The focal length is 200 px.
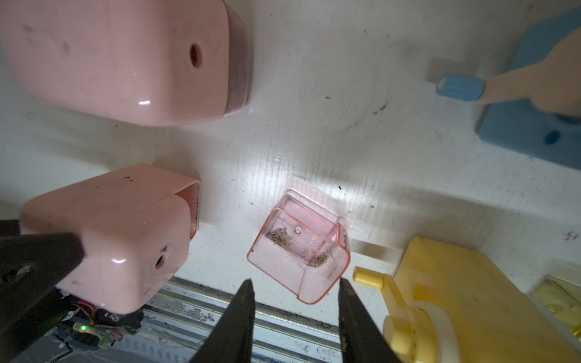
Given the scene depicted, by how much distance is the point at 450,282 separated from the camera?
0.363 ft

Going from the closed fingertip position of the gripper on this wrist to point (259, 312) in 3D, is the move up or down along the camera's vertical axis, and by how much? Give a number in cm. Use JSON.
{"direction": "down", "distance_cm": 7.0}

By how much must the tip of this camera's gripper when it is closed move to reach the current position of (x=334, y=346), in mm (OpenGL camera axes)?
(40, -100, -101)

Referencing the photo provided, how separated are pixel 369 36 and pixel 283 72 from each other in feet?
0.179

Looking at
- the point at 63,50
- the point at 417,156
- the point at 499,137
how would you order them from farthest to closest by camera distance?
the point at 417,156, the point at 499,137, the point at 63,50

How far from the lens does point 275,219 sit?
0.542ft

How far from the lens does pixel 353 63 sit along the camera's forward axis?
0.125m

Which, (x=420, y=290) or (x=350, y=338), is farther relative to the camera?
(x=420, y=290)

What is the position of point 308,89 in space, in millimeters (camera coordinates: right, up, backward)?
(10, 55, -133)

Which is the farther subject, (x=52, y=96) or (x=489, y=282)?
(x=489, y=282)

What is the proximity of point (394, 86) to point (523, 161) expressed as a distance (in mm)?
92

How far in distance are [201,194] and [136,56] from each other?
0.376 feet

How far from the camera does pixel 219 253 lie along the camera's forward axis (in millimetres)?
184

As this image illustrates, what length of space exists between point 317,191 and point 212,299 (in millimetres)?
152

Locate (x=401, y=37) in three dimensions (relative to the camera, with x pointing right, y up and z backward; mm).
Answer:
(63, 77, -118)

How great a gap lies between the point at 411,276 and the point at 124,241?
170 mm

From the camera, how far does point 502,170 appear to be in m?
0.130

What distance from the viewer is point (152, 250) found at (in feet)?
0.368

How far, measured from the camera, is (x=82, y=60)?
7.0 cm

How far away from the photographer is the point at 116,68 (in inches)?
2.74

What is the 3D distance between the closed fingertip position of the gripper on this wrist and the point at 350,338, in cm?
2.9

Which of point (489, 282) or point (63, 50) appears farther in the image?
point (489, 282)

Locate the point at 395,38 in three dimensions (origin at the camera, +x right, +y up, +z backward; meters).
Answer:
(0.059, 0.076, -0.118)

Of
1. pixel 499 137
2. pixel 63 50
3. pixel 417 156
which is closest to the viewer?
pixel 63 50

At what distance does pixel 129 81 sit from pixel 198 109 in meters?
0.025

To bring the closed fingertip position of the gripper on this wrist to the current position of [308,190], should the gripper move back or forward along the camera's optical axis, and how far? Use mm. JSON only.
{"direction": "forward", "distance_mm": 58}

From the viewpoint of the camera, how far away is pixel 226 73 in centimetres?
10.2
